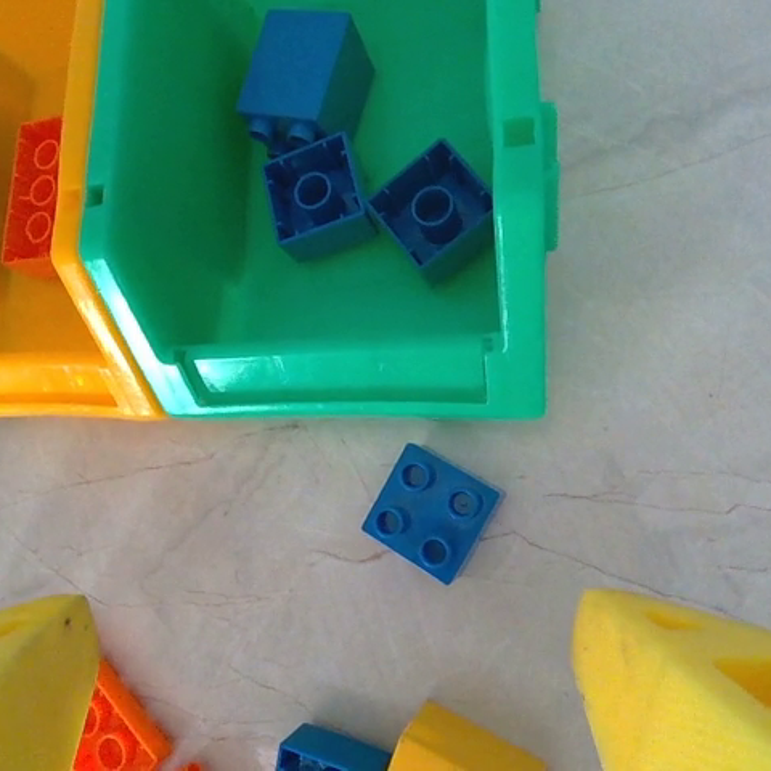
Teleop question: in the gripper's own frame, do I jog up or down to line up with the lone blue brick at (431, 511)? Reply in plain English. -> Move down.
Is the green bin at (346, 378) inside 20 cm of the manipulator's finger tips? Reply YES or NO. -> YES.
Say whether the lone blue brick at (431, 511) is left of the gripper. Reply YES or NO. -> NO.
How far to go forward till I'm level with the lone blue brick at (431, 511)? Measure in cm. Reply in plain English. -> Approximately 8.5 cm.
